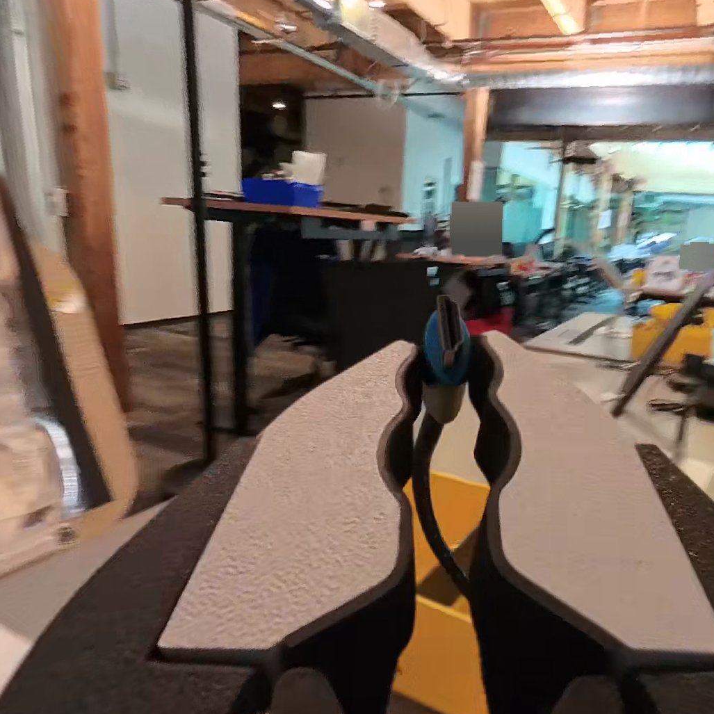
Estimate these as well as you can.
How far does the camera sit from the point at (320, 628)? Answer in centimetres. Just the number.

6.5

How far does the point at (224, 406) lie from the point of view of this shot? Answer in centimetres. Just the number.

342.2

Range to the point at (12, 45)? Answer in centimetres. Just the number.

430.7

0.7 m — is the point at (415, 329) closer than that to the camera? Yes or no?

no

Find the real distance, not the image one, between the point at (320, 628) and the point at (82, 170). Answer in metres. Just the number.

3.242

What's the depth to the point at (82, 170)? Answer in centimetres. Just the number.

293.4

